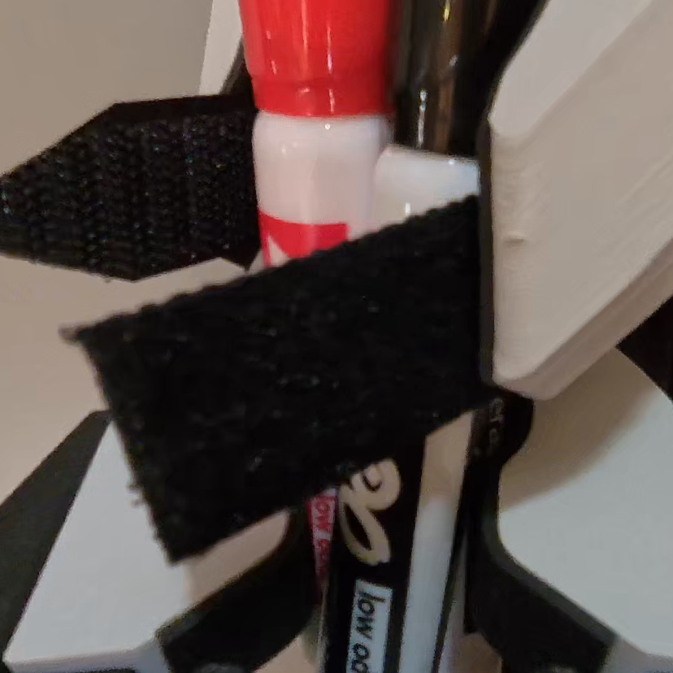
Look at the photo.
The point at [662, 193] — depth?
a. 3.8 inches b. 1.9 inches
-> b. 1.9 inches
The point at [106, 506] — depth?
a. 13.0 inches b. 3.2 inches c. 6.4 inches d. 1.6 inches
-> b. 3.2 inches
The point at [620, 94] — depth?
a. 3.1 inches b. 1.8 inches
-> b. 1.8 inches
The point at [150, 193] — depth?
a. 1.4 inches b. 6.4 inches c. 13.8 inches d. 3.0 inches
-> d. 3.0 inches
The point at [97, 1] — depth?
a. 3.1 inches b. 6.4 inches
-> b. 6.4 inches
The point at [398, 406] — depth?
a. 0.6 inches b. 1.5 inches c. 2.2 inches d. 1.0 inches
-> c. 2.2 inches
